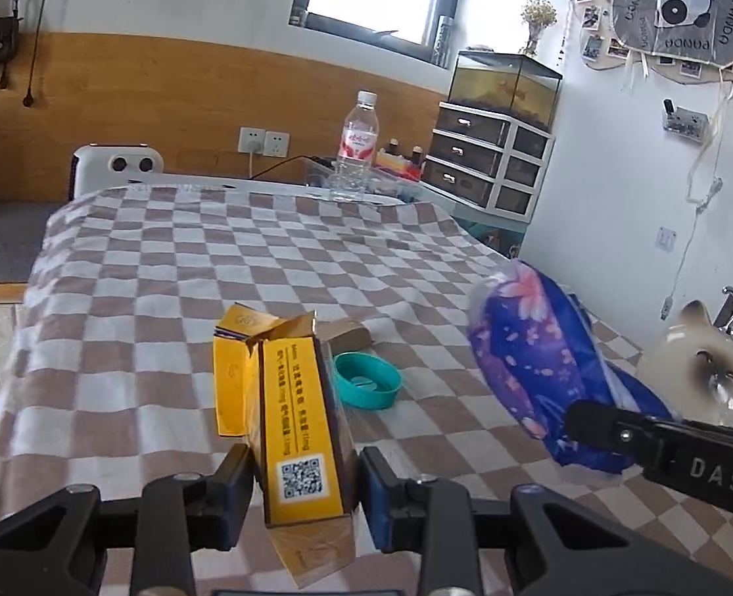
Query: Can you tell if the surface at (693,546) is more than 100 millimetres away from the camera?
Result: Yes.
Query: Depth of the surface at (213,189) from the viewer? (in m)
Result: 0.716 metres, roughly.
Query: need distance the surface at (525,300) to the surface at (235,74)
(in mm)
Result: Estimated: 1457 millimetres.
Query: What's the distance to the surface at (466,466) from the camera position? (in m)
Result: The surface at (466,466) sits about 0.283 metres away.
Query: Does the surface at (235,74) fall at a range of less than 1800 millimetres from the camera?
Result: Yes.
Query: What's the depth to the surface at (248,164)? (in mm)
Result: The camera is 1540 millimetres from the surface at (248,164).
